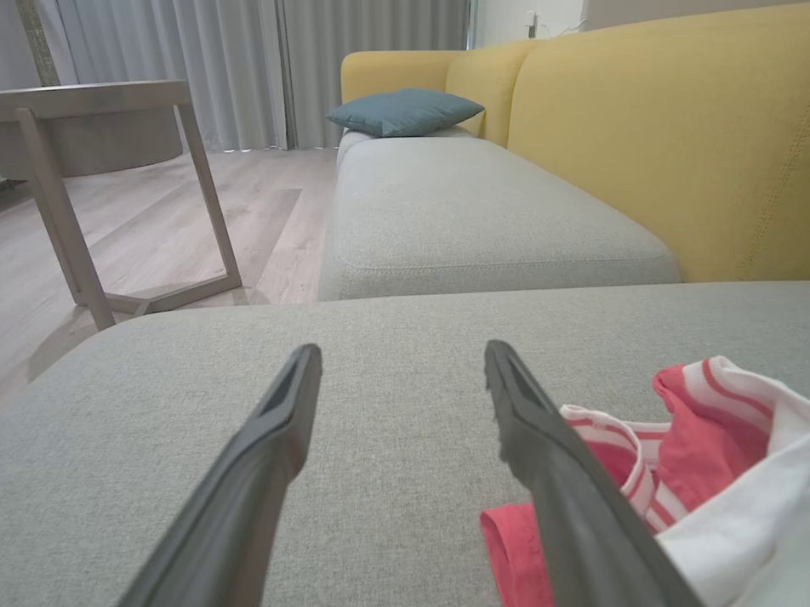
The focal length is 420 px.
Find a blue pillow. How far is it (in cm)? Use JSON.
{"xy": [404, 112], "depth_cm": 155.0}
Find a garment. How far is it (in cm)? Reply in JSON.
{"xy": [742, 489], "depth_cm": 12.2}
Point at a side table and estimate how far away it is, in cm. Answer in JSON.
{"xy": [69, 122], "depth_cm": 72.8}
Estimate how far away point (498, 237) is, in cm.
63.3
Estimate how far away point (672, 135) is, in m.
0.692
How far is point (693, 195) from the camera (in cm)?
65.0
